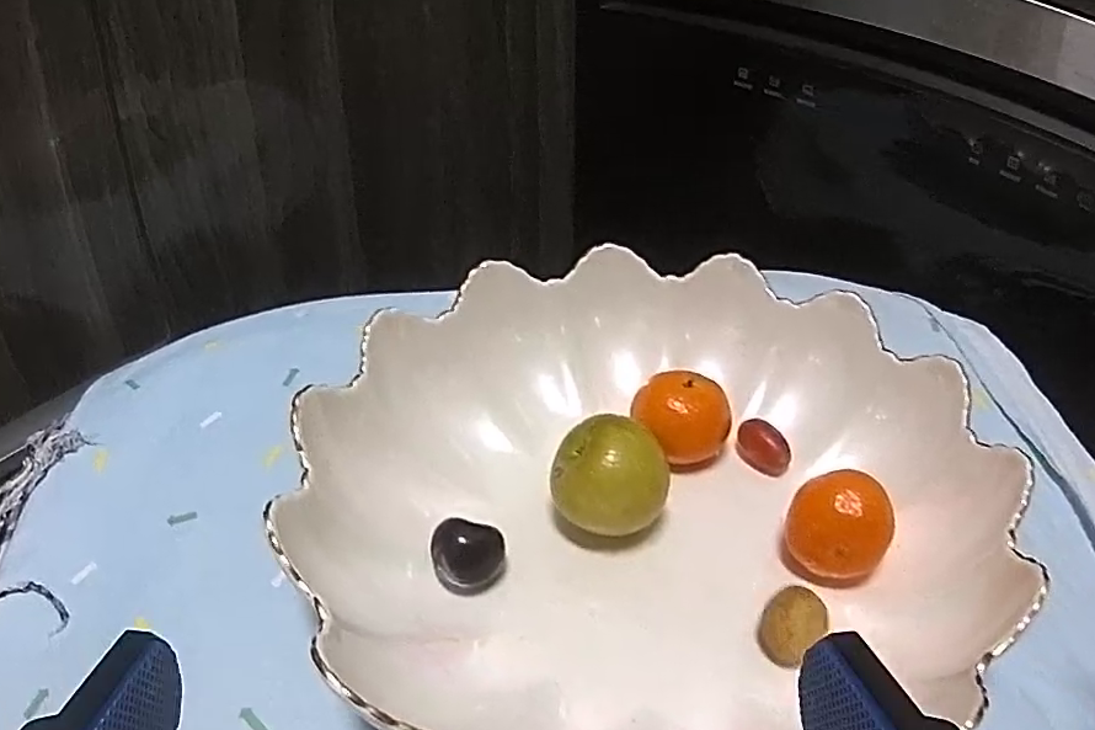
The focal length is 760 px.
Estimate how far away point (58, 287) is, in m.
0.455
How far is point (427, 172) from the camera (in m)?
0.633
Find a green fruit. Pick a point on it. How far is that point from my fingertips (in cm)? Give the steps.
Where the fingertips would meet: at (481, 623), depth ≈ 13.1 cm
Green fruit: at (610, 470), depth ≈ 28.3 cm
Forward = object depth - fingertip depth = 28.3 - 13.1 = 15.2 cm
Right of the fingertips ≈ 4.9 cm
Down from the fingertips ≈ -1.8 cm
Straight-line distance = √(forward² + right² + down²) = √(15.2² + 4.9² + (-1.8)²) = 16.1 cm
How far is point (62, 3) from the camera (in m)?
0.359
